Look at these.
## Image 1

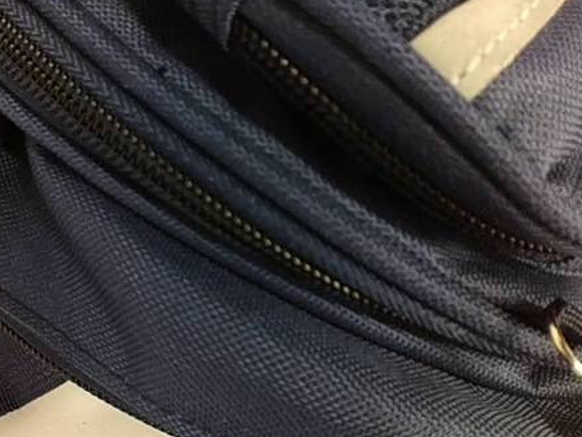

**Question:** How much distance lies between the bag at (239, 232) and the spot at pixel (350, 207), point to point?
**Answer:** 1.6 cm

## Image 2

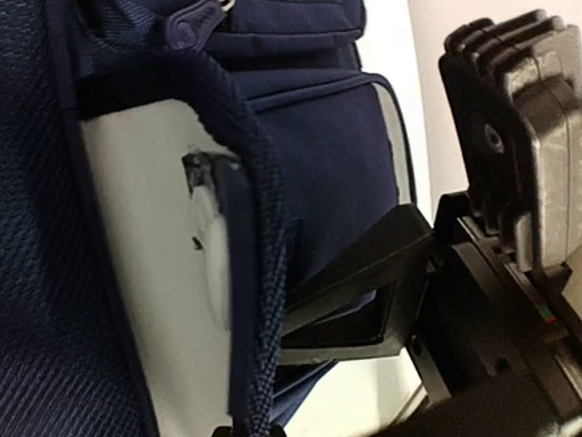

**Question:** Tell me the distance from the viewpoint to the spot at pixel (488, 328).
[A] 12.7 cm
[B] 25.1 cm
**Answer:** A

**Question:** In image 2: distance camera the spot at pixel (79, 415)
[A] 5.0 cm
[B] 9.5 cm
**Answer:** B

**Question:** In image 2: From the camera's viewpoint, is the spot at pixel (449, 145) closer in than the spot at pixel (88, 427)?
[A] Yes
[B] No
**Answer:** B

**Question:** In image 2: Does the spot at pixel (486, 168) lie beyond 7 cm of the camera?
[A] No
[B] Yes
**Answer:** B

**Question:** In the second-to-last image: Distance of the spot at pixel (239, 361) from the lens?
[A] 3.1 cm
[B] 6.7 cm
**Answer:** B

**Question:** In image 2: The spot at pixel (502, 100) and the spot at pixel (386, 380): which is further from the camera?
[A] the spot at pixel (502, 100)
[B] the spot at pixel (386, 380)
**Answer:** B

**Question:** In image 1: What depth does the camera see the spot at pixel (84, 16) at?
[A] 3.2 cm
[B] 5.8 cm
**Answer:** B

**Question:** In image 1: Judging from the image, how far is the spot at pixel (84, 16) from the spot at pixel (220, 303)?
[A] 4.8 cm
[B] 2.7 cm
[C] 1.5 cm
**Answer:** A

